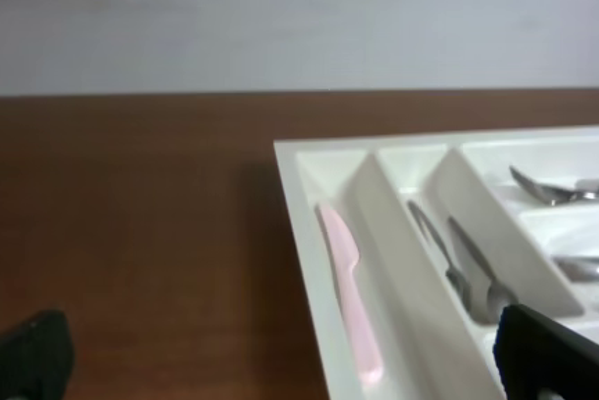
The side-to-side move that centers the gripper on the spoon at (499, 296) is 163 mm right.
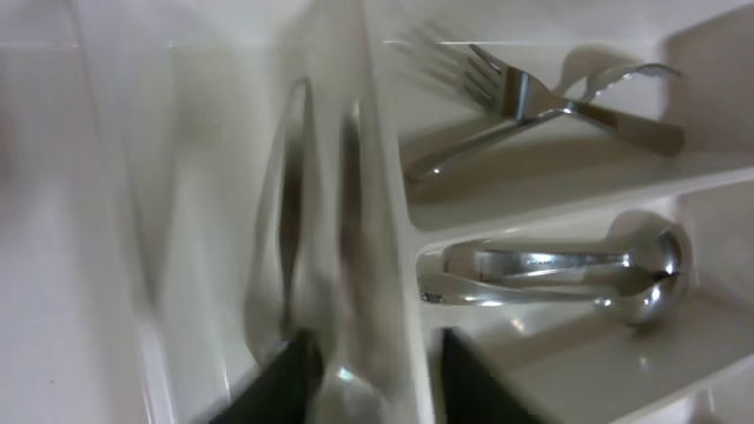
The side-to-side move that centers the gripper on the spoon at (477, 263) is 52 mm right.
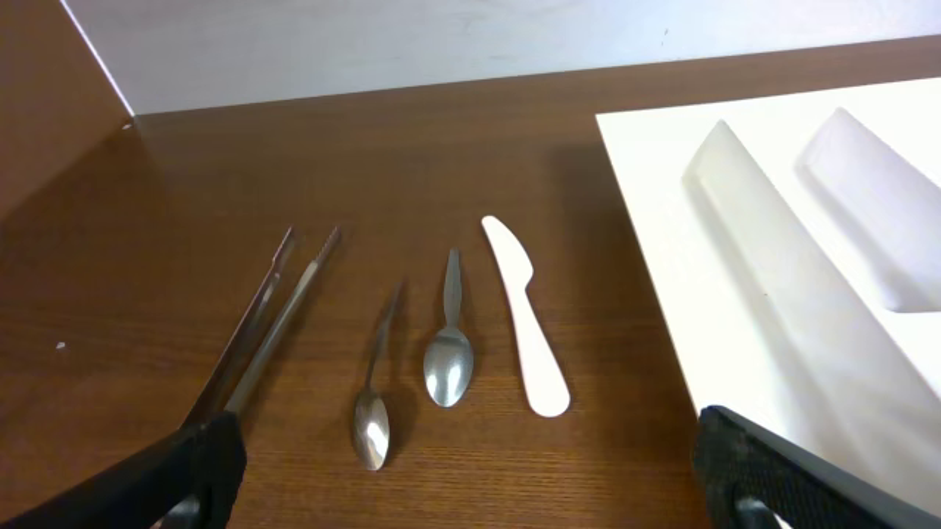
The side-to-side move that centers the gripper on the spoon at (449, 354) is 13 mm left.
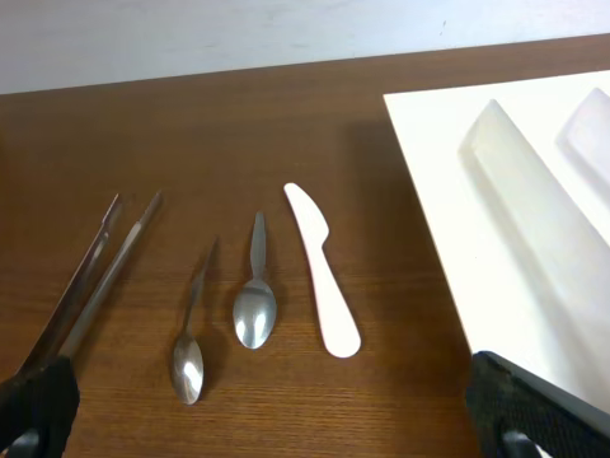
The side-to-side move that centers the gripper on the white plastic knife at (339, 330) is 42 mm right.
